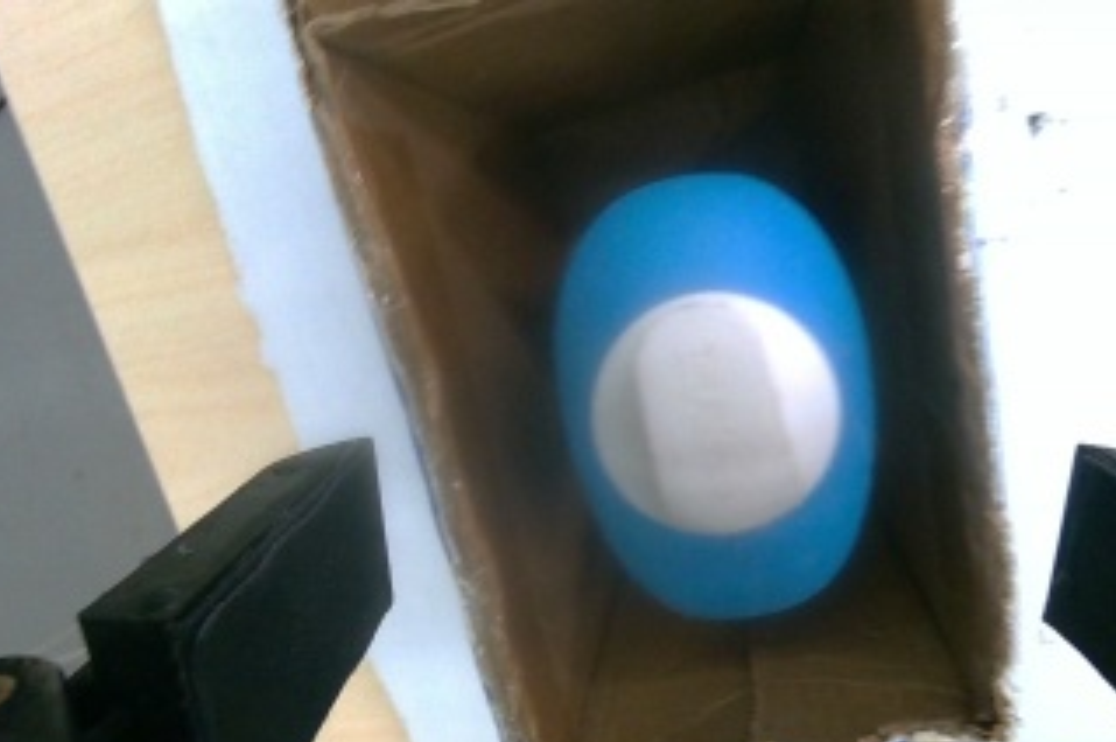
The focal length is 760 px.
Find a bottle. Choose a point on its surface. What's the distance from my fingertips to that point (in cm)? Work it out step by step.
Where the fingertips would meet: pixel (705, 471), depth ≈ 11.4 cm
Bottle: pixel (711, 393), depth ≈ 9.4 cm
Forward = object depth - fingertip depth = 9.4 - 11.4 = -2.0 cm
Right of the fingertips ≈ -0.1 cm
Down from the fingertips ≈ -1.1 cm
Straight-line distance = √(forward² + right² + down²) = √((-2.0)² + (-0.1)² + (-1.1)²) = 2.3 cm
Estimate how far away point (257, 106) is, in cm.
29.3
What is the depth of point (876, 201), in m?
0.157
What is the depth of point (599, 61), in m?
0.188
